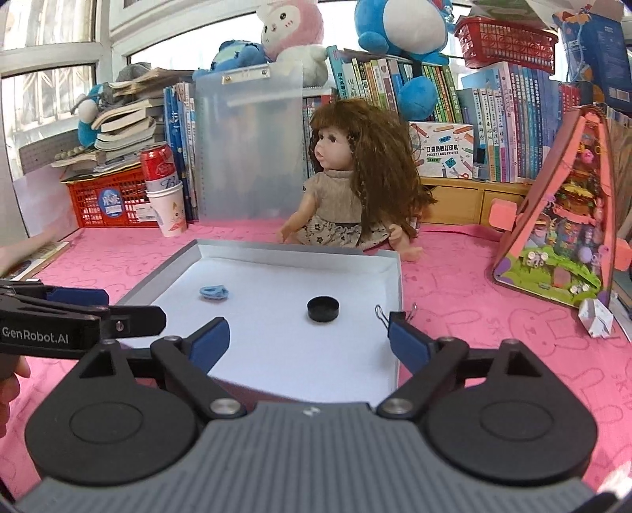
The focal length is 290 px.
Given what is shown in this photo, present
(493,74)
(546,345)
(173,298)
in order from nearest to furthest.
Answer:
1. (546,345)
2. (173,298)
3. (493,74)

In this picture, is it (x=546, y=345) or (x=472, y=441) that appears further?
(x=546, y=345)

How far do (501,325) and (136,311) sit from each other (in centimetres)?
33.9

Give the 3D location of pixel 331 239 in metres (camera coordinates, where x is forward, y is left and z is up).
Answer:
(0.458, -0.030, 0.019)

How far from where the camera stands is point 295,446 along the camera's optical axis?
0.147 ft

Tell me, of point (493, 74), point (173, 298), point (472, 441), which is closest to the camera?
point (472, 441)

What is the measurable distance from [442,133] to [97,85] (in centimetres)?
91.4

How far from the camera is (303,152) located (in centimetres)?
50.0

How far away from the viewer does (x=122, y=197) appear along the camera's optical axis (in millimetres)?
592

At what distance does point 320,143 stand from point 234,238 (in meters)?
0.23

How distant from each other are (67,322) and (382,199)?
374 millimetres

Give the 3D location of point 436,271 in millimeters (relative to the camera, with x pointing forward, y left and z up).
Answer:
(377, -170, -27)

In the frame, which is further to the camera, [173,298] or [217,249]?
[217,249]

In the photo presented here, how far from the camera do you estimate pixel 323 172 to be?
44.1cm

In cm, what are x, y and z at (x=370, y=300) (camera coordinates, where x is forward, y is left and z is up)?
(32.7, -6.6, -5.6)

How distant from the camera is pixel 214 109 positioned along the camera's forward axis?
50.7 centimetres

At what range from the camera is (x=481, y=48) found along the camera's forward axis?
1.250 ft

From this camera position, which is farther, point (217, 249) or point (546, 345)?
point (217, 249)

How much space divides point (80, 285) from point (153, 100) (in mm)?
388

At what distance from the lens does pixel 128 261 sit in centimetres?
45.3

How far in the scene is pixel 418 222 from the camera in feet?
1.49

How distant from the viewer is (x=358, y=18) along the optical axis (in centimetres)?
42.2

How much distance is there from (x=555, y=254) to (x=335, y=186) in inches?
12.74
